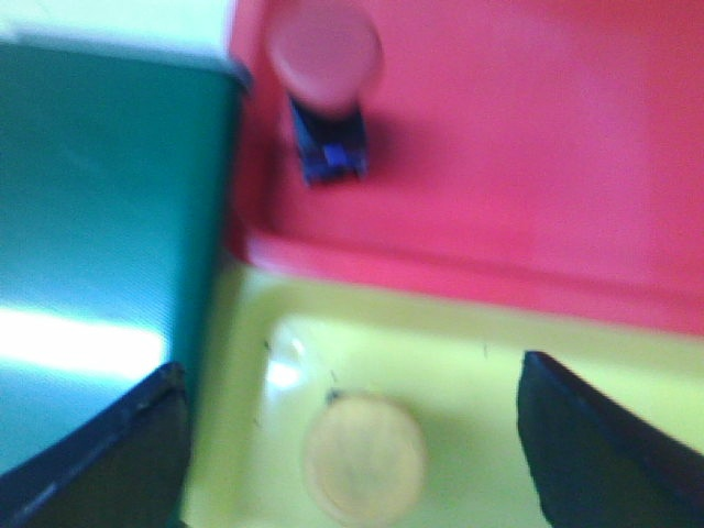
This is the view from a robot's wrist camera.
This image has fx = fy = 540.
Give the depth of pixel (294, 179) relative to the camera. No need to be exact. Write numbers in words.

Two hundred fifty-five millimetres.

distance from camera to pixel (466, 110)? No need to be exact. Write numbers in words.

Two hundred seventy millimetres.

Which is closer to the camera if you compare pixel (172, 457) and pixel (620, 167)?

Pixel (172, 457).

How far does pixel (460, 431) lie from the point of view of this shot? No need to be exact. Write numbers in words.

Two hundred thirty-seven millimetres.

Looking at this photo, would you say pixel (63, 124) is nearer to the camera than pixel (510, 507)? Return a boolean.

True

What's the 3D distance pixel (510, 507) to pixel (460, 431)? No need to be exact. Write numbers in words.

Thirty-seven millimetres.

